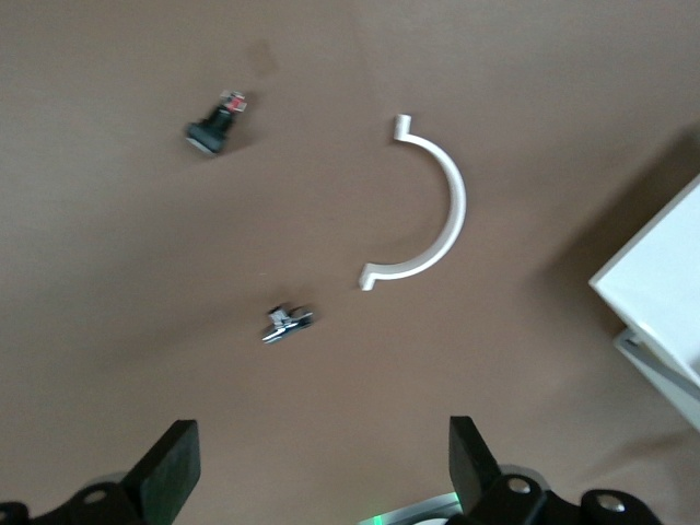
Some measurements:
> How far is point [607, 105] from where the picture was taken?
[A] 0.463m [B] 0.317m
A
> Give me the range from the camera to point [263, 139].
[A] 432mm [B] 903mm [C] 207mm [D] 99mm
A
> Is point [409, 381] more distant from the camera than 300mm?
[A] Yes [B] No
A
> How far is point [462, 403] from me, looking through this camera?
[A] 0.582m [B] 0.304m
A
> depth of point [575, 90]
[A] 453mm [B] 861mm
A
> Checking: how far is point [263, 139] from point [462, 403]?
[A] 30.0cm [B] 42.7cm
B
